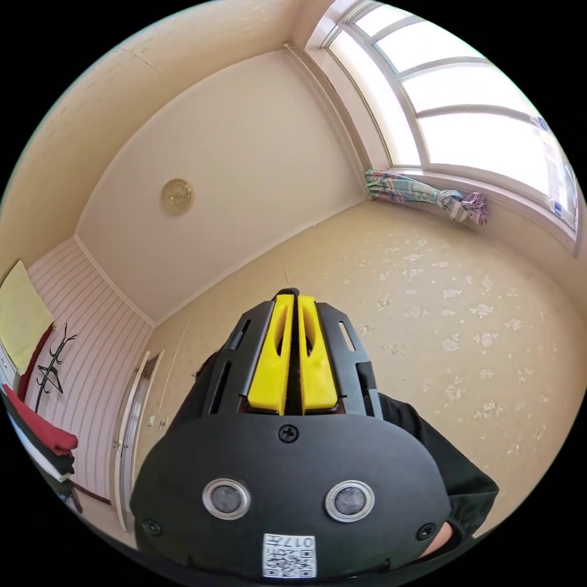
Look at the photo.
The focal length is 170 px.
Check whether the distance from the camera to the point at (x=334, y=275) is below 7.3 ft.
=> Yep
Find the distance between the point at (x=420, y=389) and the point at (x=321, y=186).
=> Around 8.2 ft, point to point.
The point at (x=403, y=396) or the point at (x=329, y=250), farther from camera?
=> The point at (x=329, y=250) is deeper.
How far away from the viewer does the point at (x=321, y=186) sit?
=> The depth is 6.9 ft.
